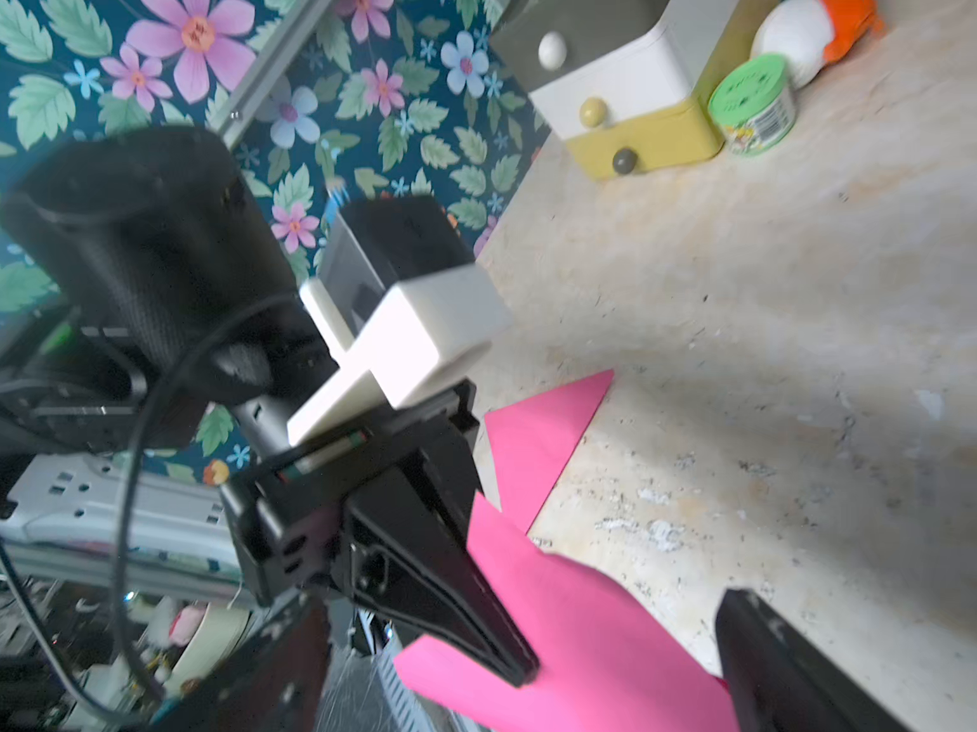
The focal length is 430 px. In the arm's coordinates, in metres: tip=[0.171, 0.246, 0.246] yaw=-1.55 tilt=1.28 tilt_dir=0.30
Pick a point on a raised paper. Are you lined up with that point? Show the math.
Raised paper: pixel (597, 631)
Going straight down, the gripper lands at: (627, 647)
Gap right in the image ≈ -0.008 m
Gap up in the image ≈ 0.004 m
Image right, in the arm's axes = (cos(yaw), sin(yaw)) = (cos(-1.55), sin(-1.55)) = (0.021, -1.000)
Image up, in the arm's axes = (-sin(yaw), cos(yaw)) = (1.000, 0.021)
Move = gap right × image right + gap up × image up = -0.008 × (0.021, -1.000) + 0.004 × (1.000, 0.021) = (0.004, 0.008) m
New position = tip + move = (0.171, 0.246) + (0.004, 0.008) = (0.175, 0.254) m
Length of the move = √(0.004² + 0.008²) = 0.009 m
Lined up (within 0.02 m)? 0.009 < 0.02, so yes
